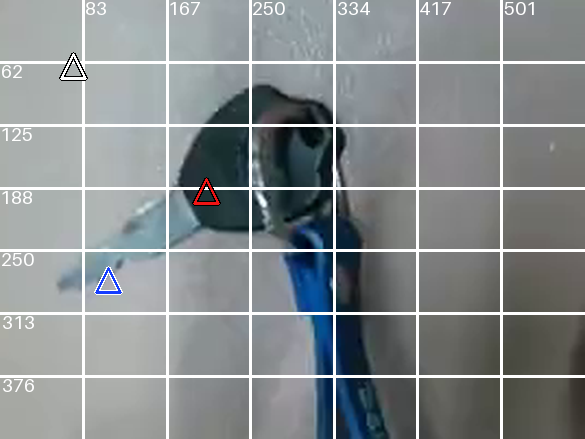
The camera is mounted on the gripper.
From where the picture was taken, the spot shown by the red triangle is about 0.171m away.
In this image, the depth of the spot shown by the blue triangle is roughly 0.185m.
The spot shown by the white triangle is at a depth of 0.183m.
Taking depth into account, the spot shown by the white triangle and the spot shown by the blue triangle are 0.045m apart.
